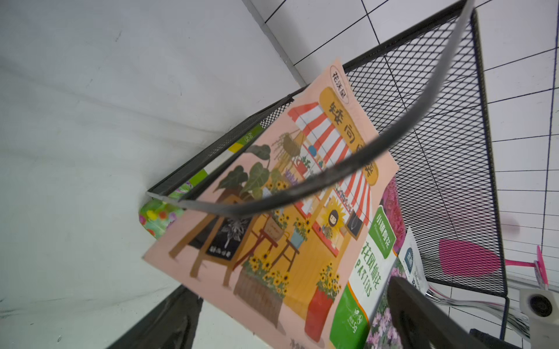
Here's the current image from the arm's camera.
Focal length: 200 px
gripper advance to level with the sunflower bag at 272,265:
0.4 in
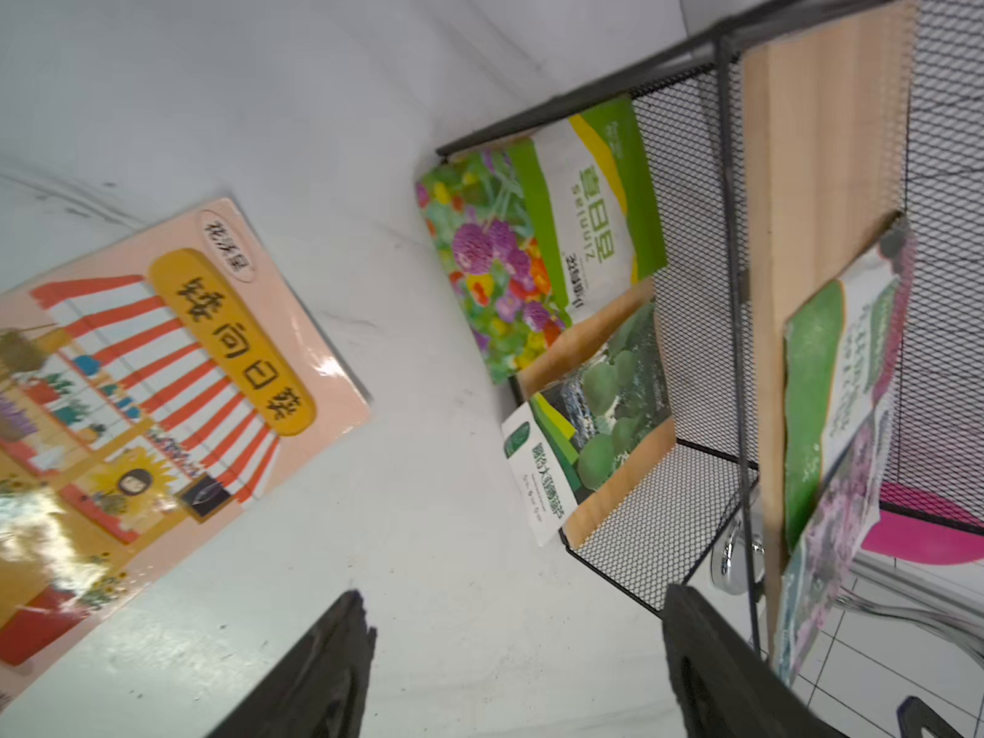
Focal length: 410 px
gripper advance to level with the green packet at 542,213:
7.7 in
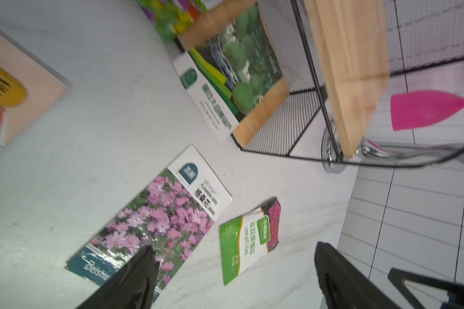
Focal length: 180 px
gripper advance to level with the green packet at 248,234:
6.8 in
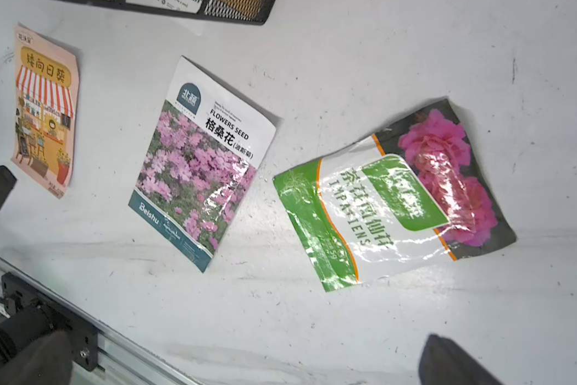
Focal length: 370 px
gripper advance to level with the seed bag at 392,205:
6.7 in
